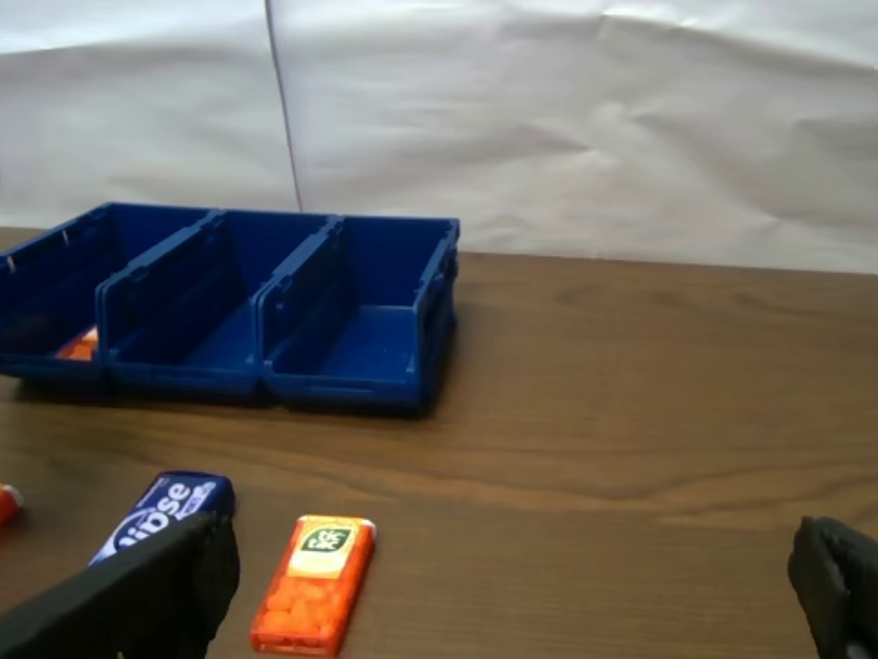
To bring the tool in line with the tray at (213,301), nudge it left.
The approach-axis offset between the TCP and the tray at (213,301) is 347 mm.
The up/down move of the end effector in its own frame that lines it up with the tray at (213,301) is 125 mm down.
